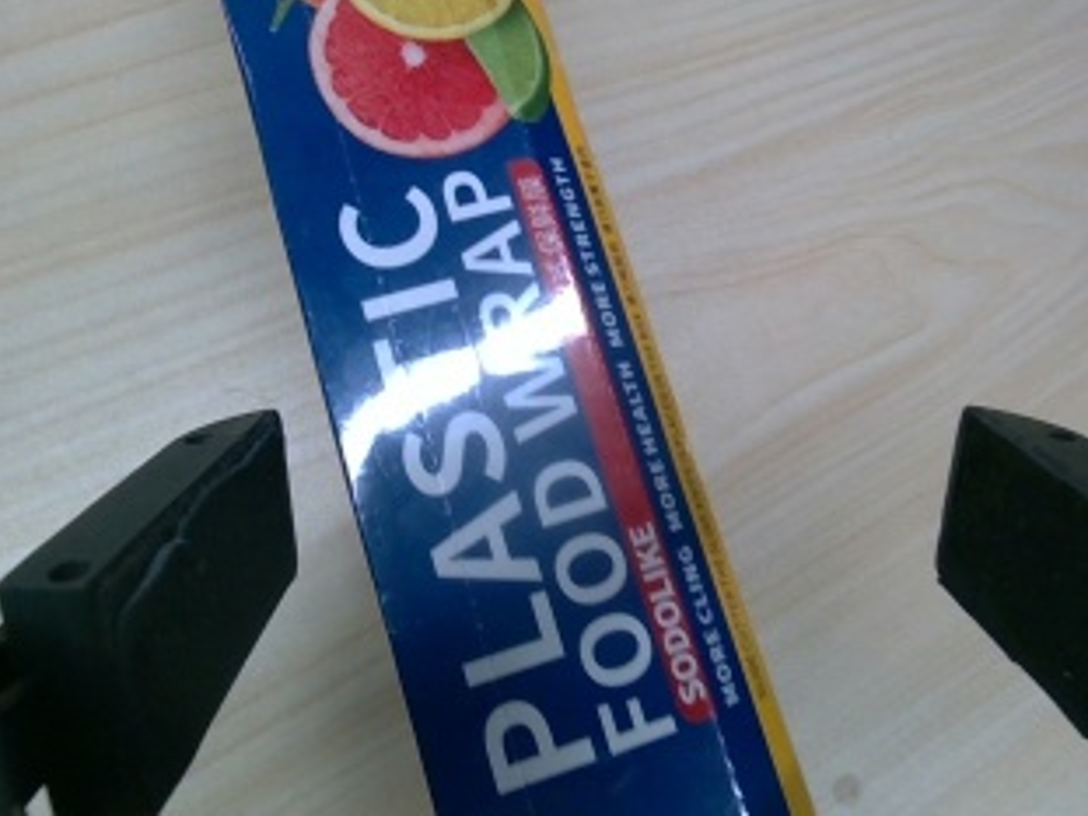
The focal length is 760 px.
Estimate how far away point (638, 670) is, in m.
0.102
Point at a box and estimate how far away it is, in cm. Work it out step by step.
Position in the image: (585, 677)
Edge pixels: (339, 441), (657, 355)
Apparent span = sqrt((657 - 339)^2 + (441 - 355)^2) = 329 px
True span: about 4.7 cm
Distance = focal length * true span / apparent span = 760 * 4.7 / 329 = 10.9 cm
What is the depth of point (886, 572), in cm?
17.5
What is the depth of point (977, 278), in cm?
19.7
